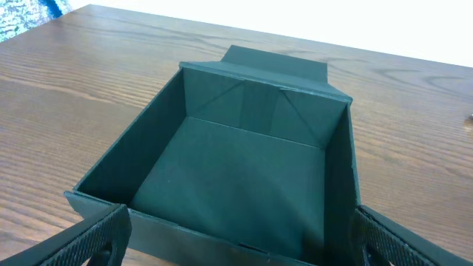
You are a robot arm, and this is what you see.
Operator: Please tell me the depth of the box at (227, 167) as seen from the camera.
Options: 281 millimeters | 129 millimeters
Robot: 281 millimeters
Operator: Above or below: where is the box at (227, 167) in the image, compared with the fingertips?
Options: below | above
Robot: above
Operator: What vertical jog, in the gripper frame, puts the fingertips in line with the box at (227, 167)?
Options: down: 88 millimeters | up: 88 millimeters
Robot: down: 88 millimeters
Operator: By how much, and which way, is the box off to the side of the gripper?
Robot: Left: 13 millimeters.
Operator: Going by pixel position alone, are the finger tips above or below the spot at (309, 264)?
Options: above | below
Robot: above
